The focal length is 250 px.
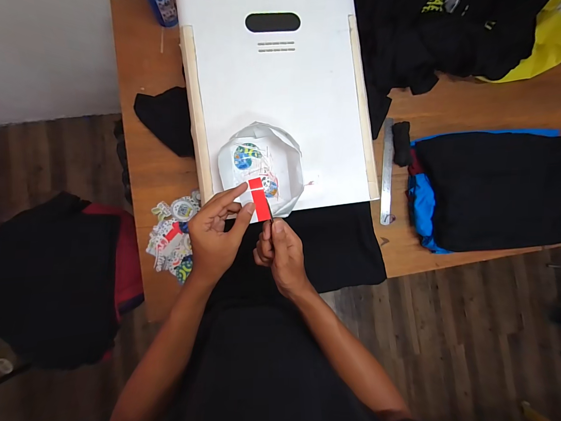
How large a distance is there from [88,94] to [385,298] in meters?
2.11

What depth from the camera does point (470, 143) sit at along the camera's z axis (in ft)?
2.26

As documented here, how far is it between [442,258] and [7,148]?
209.2cm

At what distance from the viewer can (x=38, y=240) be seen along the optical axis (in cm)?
83.4

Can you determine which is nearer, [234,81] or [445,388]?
[234,81]

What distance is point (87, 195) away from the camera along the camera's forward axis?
4.721ft

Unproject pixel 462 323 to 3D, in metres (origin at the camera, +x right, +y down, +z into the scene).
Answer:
(1.168, 0.724, 1.624)

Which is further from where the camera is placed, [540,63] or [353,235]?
[540,63]

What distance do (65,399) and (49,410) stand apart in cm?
7.8

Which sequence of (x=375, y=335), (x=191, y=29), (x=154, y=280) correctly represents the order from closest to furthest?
(x=191, y=29), (x=154, y=280), (x=375, y=335)

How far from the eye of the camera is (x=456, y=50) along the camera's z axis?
0.70 m

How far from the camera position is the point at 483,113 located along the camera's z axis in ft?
2.71

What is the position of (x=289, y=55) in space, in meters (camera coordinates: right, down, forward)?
(0.019, -0.349, 0.569)

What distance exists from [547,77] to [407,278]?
1.14 metres

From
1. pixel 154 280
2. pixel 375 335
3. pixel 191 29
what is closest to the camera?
pixel 191 29

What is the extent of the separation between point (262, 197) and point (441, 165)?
0.57 metres

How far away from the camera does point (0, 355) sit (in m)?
1.25

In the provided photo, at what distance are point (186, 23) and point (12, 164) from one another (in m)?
1.48

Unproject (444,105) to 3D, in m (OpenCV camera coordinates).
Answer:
(0.523, -0.335, 0.805)

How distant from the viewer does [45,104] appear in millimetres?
1364

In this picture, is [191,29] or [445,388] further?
[445,388]

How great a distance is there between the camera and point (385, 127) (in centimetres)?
77.0

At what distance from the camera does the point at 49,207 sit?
84.0cm
